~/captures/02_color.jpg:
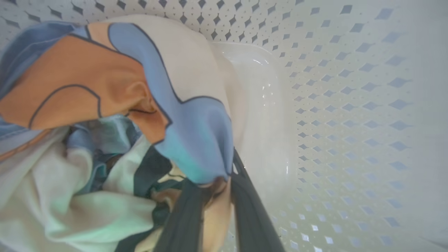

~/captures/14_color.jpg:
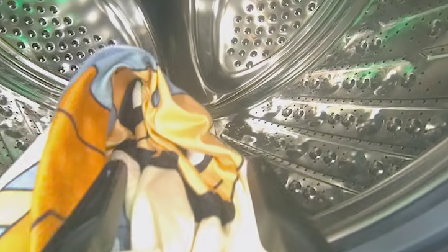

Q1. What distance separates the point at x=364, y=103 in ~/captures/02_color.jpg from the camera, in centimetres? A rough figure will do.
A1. 8 centimeters, roughly.

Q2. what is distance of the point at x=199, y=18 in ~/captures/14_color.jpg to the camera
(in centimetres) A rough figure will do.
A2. The point at x=199, y=18 in ~/captures/14_color.jpg sits about 35 centimeters away.

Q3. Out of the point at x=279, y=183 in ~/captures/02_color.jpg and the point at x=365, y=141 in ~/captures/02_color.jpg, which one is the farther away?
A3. It's the point at x=279, y=183 in ~/captures/02_color.jpg.

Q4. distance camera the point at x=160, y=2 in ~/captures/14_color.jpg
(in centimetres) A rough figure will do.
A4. Somewhere near 33 centimeters.

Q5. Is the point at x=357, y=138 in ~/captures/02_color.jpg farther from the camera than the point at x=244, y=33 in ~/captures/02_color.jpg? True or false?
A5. false

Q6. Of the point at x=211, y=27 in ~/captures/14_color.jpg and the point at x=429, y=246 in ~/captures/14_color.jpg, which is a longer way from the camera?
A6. Probably the point at x=211, y=27 in ~/captures/14_color.jpg.

